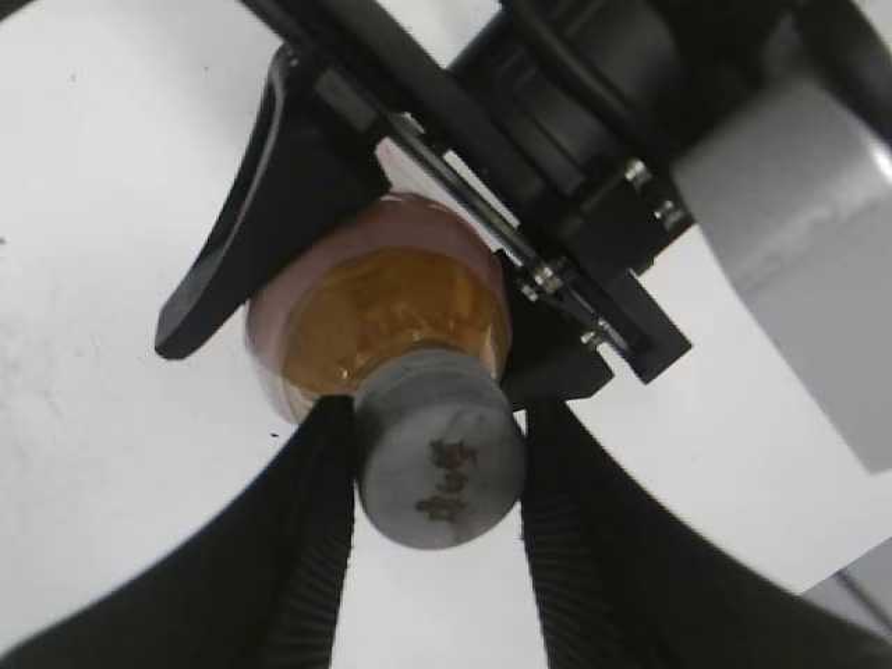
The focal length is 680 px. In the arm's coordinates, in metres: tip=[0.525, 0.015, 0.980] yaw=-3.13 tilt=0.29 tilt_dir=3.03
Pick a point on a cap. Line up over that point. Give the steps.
Cap: at (442, 467)
Going straight down, the gripper lands at: (442, 452)
Error right in the picture ≈ -0.005 m
Error up in the picture ≈ 0.009 m, ignoring height (the point only appears below the landing spot because of the viewpoint)
Picture right, in the arm's axes = (cos(yaw), sin(yaw)) = (cos(-3.13), sin(-3.13)) = (-1.000, -0.012)
Picture up, in the arm's axes = (-sin(yaw), cos(yaw)) = (0.012, -1.000)
Move = error right · picture right + error up · picture up = -0.005 · (-1.000, -0.012) + 0.009 · (0.012, -1.000) = (0.005, -0.009) m
New position = tip + move = (0.525, 0.015) + (0.005, -0.009) = (0.530, 0.006) m
Distance to move = √(0.005² + (-0.009)²) = 0.010 m
Already lined up (within 0.02 m)? 0.010 < 0.02, so yes
